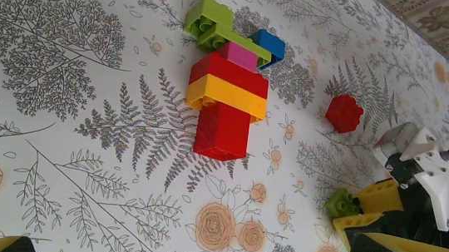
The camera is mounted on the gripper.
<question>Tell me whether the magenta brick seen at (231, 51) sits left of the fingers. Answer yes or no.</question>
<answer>no</answer>
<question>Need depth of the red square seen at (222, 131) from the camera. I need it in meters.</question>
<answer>roughly 0.257 m</answer>
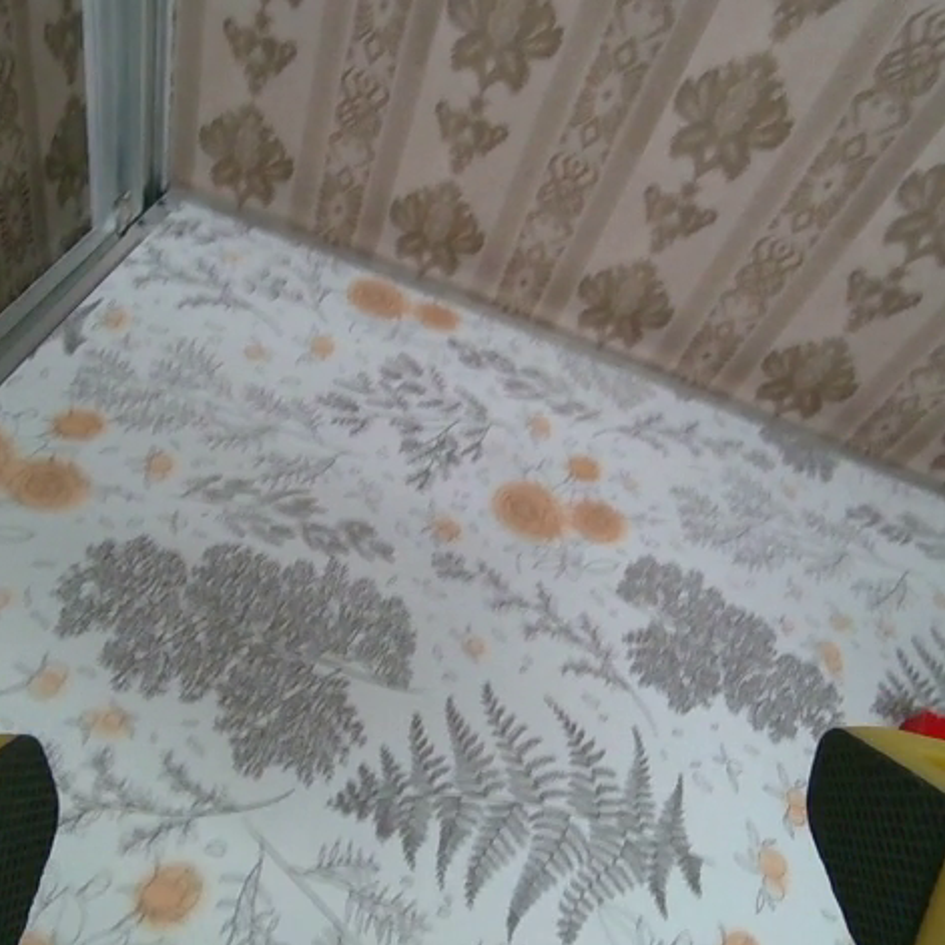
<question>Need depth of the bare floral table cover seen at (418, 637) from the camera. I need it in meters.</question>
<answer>roughly 0.359 m</answer>
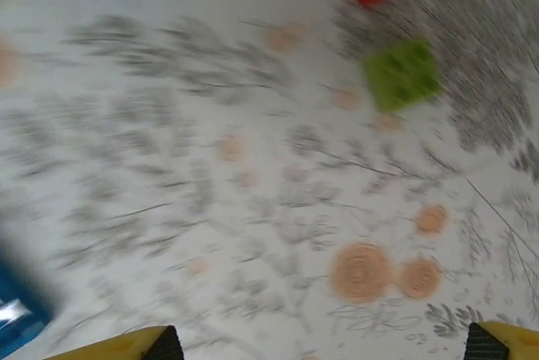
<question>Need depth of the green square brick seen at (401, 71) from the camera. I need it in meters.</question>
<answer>roughly 0.203 m</answer>
